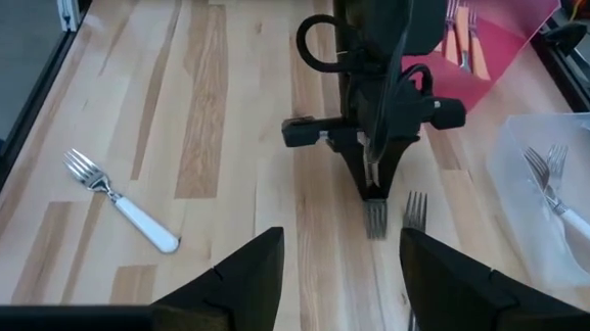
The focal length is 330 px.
**Question:** Relative to the hand, does the fork at (88, 174) fall on the left or right?
**Answer:** left

**Question:** Approach-axis distance from fingertips to the fork at (88, 174), please. Measure in mm. Number only.
**Answer:** 254

